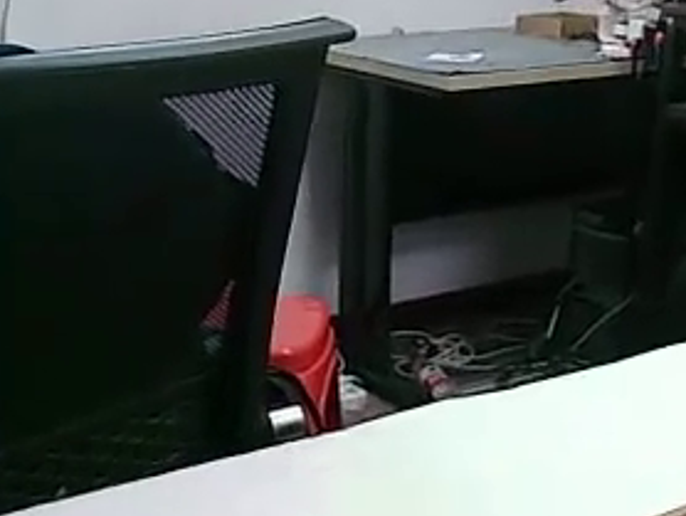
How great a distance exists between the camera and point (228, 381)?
828 millimetres

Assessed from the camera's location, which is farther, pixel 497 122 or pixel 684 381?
pixel 497 122

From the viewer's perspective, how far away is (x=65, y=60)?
55.5 cm

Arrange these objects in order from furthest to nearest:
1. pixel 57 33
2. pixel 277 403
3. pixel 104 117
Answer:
pixel 57 33 → pixel 277 403 → pixel 104 117

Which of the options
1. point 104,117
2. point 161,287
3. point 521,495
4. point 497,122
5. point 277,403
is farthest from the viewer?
point 497,122

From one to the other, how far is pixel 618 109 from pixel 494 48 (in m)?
0.68

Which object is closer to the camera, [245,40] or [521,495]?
[521,495]

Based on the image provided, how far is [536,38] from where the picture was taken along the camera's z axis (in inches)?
108.38

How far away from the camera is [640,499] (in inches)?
19.57

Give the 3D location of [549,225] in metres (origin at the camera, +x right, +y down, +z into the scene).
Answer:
(0.587, -0.088, 3.287)

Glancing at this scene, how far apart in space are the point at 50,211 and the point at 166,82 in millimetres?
94

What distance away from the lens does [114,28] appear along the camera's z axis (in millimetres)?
2452

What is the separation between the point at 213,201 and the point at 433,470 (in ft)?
0.89

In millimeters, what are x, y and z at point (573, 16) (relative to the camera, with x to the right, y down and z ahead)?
(558, -586, 2869)

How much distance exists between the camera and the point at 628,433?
0.56 metres

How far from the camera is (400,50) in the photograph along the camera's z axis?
2552 millimetres

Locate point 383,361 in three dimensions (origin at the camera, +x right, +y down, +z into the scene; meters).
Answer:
(0.100, 0.254, 2.737)

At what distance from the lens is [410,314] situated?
3.11 metres

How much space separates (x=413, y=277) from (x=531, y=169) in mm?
420

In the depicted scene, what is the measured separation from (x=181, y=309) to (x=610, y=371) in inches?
11.36

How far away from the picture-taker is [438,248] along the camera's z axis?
3.11 m

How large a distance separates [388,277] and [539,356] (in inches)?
18.26

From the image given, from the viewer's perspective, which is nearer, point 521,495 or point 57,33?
point 521,495
